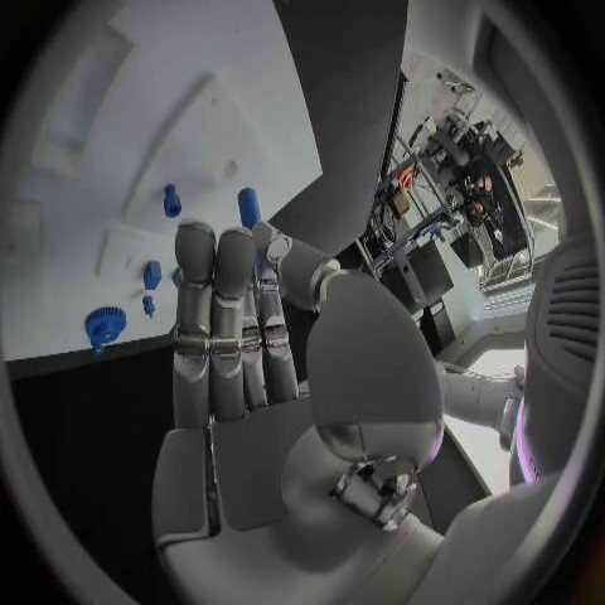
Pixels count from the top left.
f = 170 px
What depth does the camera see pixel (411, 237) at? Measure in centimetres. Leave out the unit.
92.4
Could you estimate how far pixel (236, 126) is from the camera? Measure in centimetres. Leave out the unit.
9.4
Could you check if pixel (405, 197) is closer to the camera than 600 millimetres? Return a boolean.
False
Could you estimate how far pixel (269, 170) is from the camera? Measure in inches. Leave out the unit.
5.9
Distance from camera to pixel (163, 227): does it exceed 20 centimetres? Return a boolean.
False
